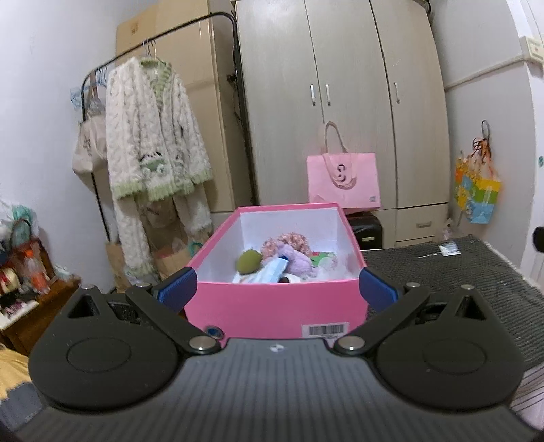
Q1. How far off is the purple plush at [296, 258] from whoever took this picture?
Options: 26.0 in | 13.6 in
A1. 13.6 in

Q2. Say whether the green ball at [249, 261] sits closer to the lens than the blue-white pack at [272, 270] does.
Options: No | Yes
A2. No

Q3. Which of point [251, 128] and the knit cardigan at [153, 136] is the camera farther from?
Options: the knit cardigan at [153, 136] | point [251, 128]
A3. point [251, 128]

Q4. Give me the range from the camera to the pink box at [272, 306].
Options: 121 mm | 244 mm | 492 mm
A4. 244 mm

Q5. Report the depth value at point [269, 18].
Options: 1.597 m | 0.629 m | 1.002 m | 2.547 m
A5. 1.002 m

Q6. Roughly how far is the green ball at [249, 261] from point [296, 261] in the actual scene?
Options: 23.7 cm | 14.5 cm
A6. 14.5 cm

